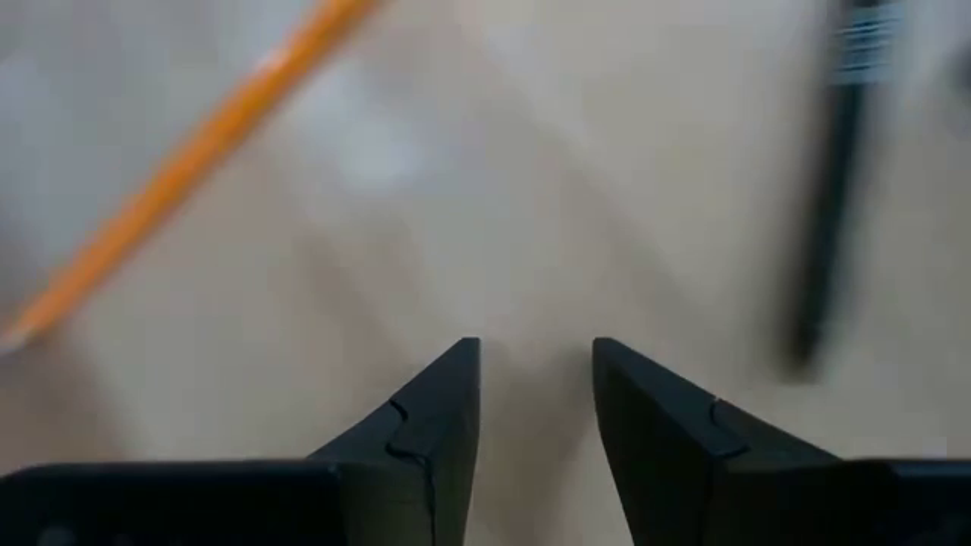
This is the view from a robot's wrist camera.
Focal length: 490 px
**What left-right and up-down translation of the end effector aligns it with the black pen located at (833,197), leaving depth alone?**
6.2cm to the right / 3.4cm up.

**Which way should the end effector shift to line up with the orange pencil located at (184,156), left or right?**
Left.

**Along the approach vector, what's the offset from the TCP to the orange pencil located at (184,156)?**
4.0cm.

